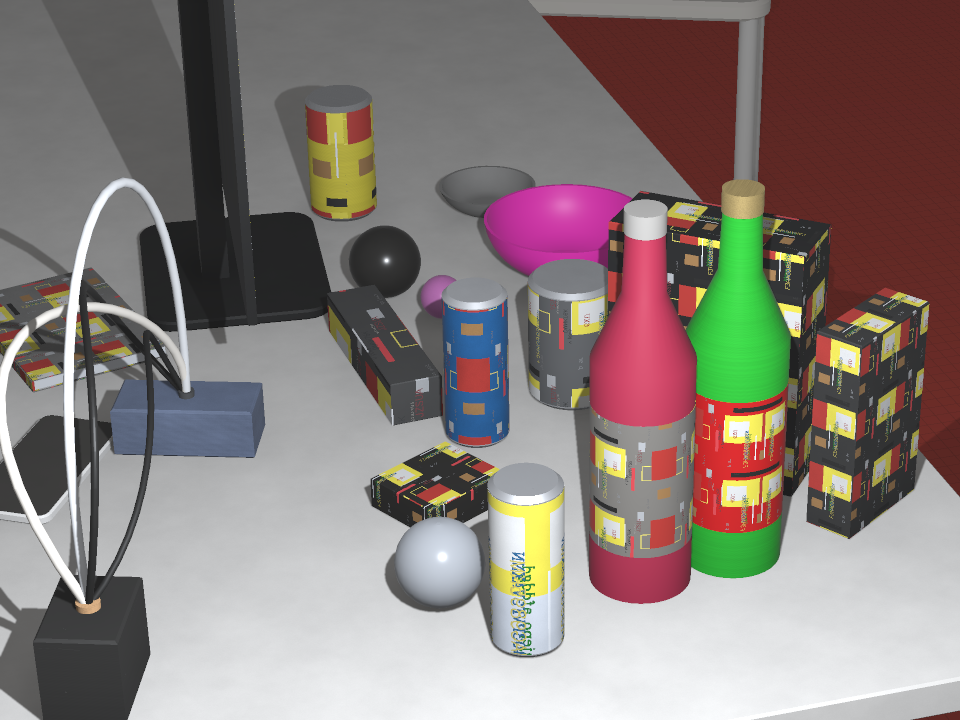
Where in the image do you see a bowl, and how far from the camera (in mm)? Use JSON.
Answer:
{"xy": [553, 224], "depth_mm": 2235}

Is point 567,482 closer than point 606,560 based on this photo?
No

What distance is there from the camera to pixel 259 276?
2167 millimetres

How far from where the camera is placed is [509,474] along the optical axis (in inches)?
63.16

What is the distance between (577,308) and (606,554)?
0.281m

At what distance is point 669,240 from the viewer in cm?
176.9

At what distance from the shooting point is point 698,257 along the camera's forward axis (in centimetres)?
176.4

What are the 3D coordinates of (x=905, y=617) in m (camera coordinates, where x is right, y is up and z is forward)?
(0.308, -0.187, 1.676)

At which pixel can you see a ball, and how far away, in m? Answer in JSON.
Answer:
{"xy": [385, 260], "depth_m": 2.102}

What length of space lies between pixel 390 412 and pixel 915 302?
1.483 ft

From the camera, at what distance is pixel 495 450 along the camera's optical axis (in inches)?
74.66

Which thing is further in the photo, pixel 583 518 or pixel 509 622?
pixel 583 518

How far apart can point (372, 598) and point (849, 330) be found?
405 mm

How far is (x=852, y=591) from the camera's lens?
1.707 metres

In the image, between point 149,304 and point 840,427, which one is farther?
point 149,304

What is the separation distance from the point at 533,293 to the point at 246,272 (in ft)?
0.779

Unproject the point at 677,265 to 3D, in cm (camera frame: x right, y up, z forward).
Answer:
(15.2, 7.3, 177.6)

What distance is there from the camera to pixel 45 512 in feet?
5.938

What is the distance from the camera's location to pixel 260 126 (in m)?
2.514
